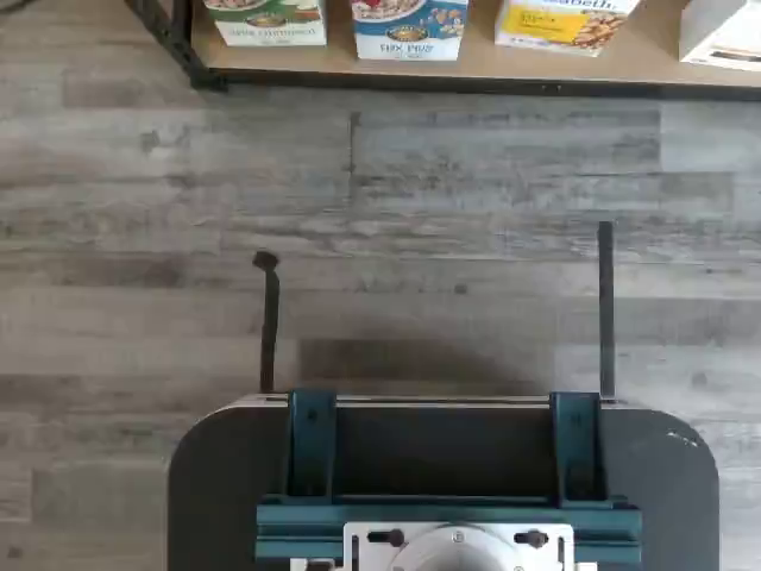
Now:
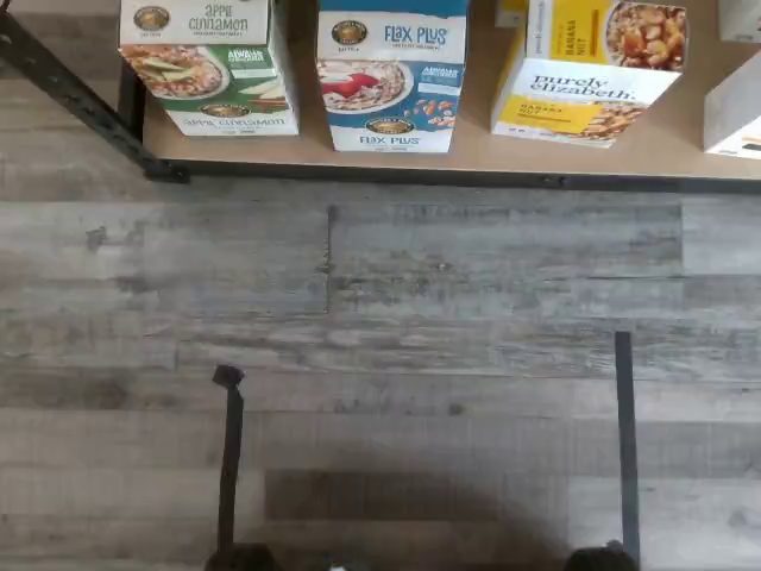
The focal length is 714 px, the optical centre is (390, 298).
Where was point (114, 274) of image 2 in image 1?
[166, 172]
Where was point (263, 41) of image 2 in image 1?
out of view
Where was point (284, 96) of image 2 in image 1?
[317, 7]
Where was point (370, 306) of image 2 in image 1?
[388, 200]
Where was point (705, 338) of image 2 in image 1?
[677, 226]
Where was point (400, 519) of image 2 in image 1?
[413, 379]
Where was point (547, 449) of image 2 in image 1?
[538, 321]
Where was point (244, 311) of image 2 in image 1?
[278, 204]
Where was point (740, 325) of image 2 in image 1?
[706, 215]
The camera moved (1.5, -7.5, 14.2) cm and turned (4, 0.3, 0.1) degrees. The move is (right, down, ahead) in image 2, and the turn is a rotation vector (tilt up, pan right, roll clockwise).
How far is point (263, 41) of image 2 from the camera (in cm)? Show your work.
In image 1: out of view, so can't triangulate
Estimated depth ≈ 59.7 cm
